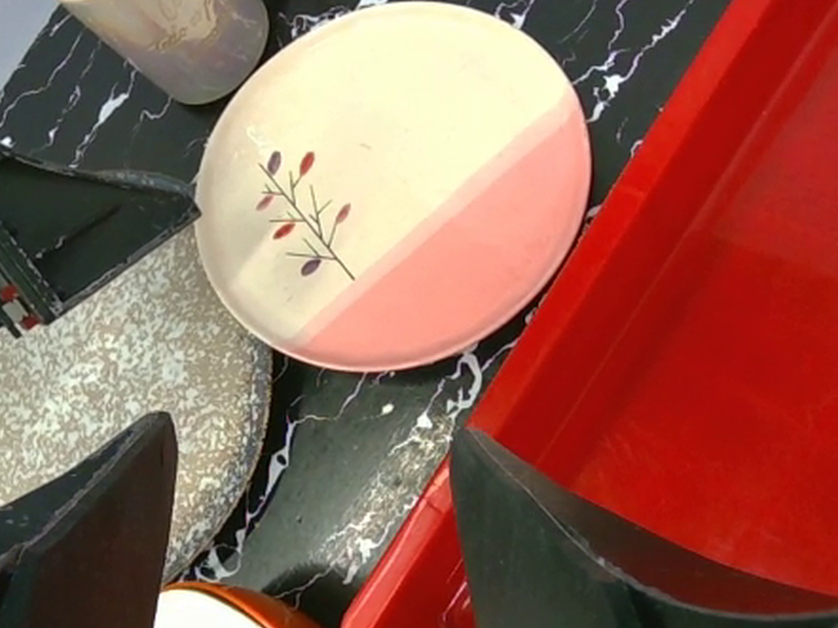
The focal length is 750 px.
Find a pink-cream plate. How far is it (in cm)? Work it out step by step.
Pixel: (395, 177)
Edge pixels: (222, 300), (561, 74)
Size in pixels = √((561 - 222)² + (300 - 74)²) = 407 px
Real size ≈ 20.8 cm
Distance = focal length × real size / size in pixels = 750 × 20.8 / 407 = 38.3 cm
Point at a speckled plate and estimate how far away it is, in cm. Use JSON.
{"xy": [12, 410], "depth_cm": 48.6}
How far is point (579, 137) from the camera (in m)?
0.36
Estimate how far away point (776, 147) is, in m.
0.33
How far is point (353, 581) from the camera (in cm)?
37.5
